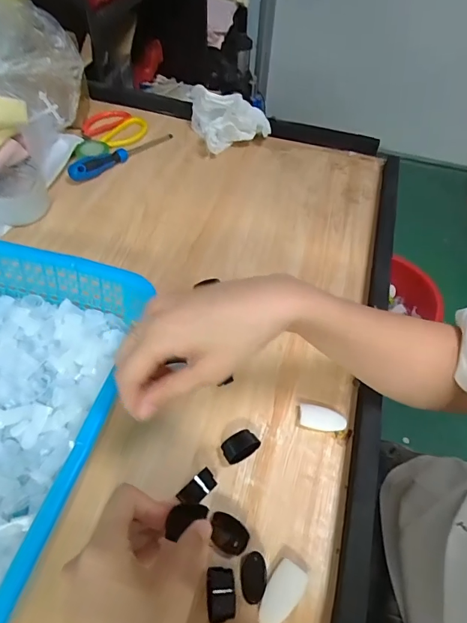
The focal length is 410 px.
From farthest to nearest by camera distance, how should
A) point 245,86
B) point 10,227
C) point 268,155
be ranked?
point 245,86
point 268,155
point 10,227

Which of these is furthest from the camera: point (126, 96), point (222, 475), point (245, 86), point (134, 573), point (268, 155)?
point (245, 86)

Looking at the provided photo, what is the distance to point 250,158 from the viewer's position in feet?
2.192

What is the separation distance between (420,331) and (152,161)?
49.9 cm

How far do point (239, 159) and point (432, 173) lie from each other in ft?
5.618

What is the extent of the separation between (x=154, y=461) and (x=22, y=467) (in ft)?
0.369

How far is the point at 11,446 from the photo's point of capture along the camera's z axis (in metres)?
0.361

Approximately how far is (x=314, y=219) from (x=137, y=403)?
414 mm

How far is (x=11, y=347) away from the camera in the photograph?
41.3 cm

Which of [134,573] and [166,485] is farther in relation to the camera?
[166,485]

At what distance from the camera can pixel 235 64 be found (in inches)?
58.77

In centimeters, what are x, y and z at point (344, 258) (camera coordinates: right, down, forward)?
(14.5, -6.9, 53.3)

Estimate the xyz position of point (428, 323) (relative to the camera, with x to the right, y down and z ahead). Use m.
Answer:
(0.166, 0.011, 0.348)

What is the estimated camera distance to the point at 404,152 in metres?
1.991

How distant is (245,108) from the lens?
669 mm

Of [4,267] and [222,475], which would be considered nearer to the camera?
[222,475]

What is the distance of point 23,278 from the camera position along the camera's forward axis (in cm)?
43.7

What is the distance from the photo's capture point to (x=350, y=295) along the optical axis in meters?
0.496

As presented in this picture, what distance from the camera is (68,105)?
2.197 feet

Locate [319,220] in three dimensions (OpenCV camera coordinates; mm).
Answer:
(124, -131, 589)

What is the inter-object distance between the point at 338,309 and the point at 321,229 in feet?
0.992

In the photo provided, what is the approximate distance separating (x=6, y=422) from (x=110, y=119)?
1.884 feet
